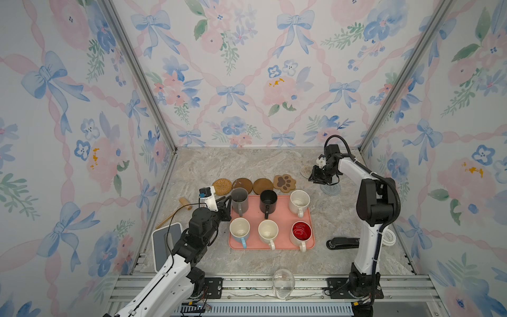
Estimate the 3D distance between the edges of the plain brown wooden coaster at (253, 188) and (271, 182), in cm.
10.3
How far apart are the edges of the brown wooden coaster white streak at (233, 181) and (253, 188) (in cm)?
11.3
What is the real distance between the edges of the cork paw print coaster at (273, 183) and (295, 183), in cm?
12.0
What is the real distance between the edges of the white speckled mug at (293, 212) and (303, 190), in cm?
11.3
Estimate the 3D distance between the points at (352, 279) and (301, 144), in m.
0.791
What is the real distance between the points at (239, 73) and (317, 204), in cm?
73.6
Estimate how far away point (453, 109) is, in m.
0.688
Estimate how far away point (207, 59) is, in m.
0.864
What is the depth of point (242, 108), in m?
1.061
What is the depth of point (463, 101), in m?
0.655
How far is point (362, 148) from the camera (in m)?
1.236
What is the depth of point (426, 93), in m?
0.803
